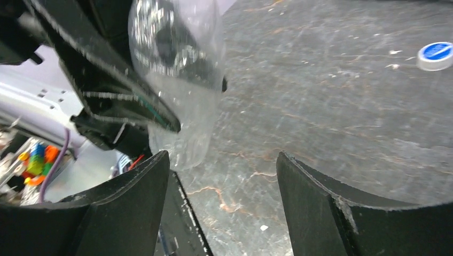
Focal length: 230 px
Input: Suppose a calibration error shifted a marker from the bottle at pixel (177, 45) to the blue-topped cap at pixel (435, 58). In which direction is the shift, right or left? Format: JSON
Output: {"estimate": "right"}
Input: Which way would a fan aimed from the bottle at pixel (177, 45) at the blue-topped cap at pixel (435, 58) push the air, right or left as seen by the camera? Format: JSON
Output: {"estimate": "right"}
